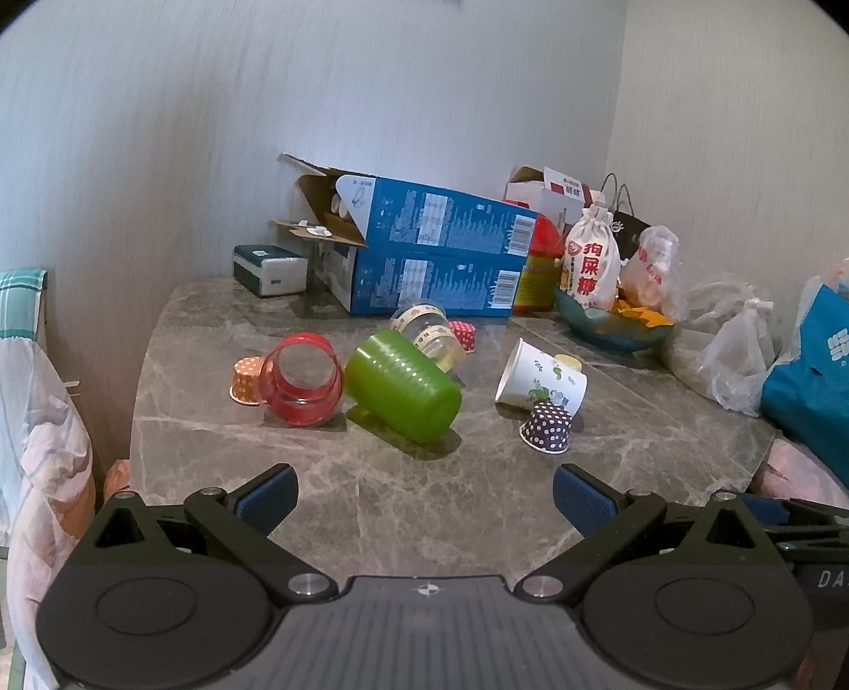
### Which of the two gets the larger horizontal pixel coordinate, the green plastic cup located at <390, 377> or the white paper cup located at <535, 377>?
the white paper cup

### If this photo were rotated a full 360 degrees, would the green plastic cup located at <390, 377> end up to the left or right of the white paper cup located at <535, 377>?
left

